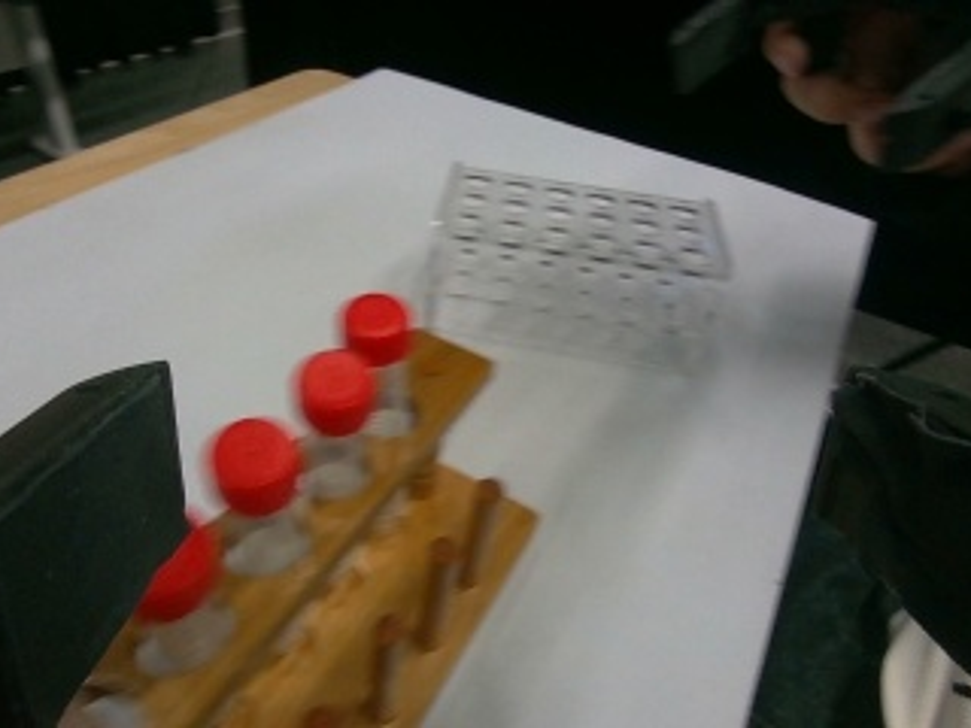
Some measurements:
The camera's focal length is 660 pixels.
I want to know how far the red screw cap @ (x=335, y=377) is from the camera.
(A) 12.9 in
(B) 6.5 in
B
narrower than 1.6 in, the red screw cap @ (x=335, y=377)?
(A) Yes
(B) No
A
